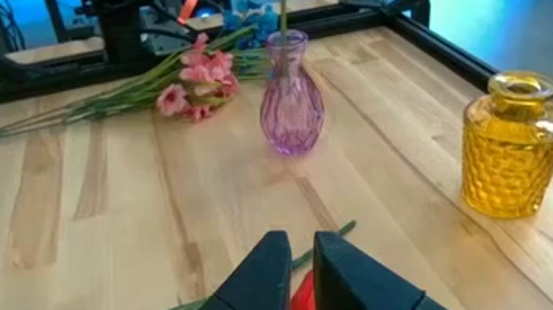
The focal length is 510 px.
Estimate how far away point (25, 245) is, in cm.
42.1
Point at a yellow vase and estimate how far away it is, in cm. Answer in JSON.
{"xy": [517, 126], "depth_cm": 35.1}
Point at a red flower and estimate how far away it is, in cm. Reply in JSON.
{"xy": [301, 306], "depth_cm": 31.4}
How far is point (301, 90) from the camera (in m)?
0.454
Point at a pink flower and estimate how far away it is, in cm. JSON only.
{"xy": [173, 104], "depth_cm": 55.2}
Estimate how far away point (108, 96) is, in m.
0.598
